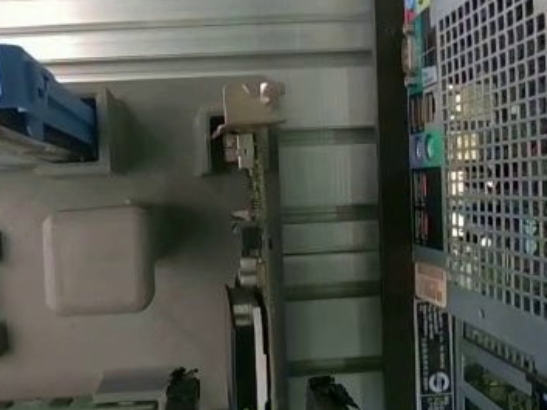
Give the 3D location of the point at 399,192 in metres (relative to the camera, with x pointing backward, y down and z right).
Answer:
(-0.304, -0.006, 0.061)

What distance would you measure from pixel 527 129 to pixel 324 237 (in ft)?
0.455

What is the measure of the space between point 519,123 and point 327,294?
148mm

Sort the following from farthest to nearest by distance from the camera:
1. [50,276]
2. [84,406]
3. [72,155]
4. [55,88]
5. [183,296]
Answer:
[183,296] > [84,406] > [72,155] > [55,88] > [50,276]

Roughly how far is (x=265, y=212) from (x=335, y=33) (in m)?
0.130

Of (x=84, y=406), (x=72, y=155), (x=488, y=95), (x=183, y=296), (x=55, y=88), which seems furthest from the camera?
(x=183, y=296)

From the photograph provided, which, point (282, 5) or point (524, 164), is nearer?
point (524, 164)

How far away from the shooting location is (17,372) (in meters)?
0.296

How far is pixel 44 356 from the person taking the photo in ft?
0.975

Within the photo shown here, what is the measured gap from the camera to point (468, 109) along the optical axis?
238 mm

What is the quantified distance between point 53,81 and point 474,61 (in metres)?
0.150

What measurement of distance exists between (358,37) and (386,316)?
0.465 feet

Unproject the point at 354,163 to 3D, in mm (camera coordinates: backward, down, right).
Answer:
(-318, -21, 41)

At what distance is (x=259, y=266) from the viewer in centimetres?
23.5

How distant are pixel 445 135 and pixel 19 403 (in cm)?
23.5

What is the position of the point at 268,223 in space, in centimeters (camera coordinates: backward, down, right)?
(-23.0, 0.7, -0.2)

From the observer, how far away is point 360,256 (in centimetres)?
32.0

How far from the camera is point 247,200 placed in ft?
1.010

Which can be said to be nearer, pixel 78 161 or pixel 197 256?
pixel 78 161

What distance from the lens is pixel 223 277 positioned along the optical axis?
0.308 m

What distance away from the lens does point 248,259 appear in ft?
0.787

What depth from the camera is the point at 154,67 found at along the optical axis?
30.7 cm
